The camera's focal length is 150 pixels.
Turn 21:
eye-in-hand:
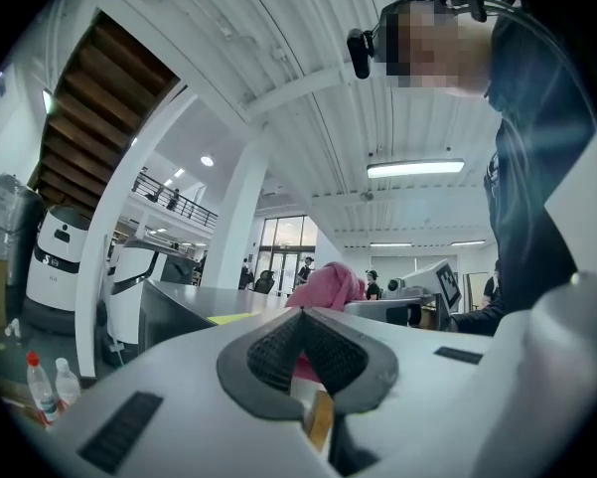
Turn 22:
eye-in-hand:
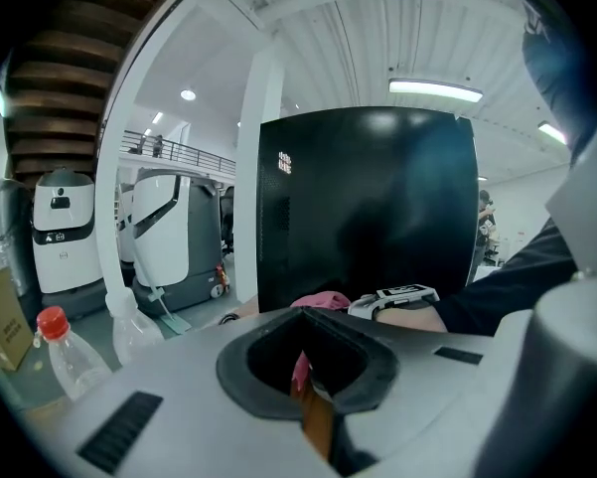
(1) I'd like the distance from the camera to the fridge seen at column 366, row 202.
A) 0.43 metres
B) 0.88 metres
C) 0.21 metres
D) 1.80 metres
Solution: C)
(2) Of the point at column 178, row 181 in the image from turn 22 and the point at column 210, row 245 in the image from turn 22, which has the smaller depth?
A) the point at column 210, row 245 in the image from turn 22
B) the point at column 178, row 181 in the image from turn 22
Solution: B)
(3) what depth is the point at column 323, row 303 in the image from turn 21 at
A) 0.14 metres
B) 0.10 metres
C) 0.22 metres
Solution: A)
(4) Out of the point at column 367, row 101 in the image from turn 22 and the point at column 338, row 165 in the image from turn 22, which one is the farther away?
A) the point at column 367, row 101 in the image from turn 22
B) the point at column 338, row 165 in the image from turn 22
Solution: A)
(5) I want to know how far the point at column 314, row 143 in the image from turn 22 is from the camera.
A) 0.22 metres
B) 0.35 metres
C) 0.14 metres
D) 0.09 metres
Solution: A)
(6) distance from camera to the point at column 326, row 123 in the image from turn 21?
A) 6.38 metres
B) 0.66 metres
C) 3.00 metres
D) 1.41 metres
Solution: D)
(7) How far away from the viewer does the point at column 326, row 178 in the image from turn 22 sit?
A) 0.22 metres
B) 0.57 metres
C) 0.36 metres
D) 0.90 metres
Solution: A)
